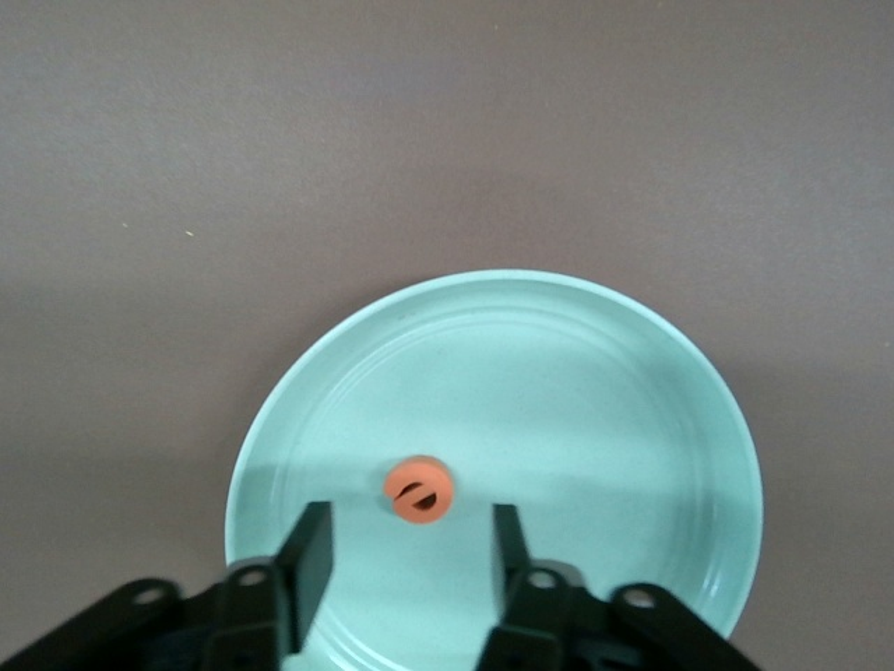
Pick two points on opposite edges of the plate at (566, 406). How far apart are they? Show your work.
Physical size ≈ 18.8 cm
Opposite edges: (228, 504), (748, 432)
Size in pixels = √((748 - 228)² + (504 - 432)²) = 525 px
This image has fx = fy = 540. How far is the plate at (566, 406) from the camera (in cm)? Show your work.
Distance = focal length × physical size / size in pixels = 540 × 18.8 / 525 = 19.3 cm
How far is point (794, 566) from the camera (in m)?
0.23
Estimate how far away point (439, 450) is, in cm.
21.3
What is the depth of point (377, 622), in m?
0.22
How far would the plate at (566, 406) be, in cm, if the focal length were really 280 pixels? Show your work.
Distance = focal length × physical size / size in pixels = 280 × 18.8 / 525 = 10.0 cm
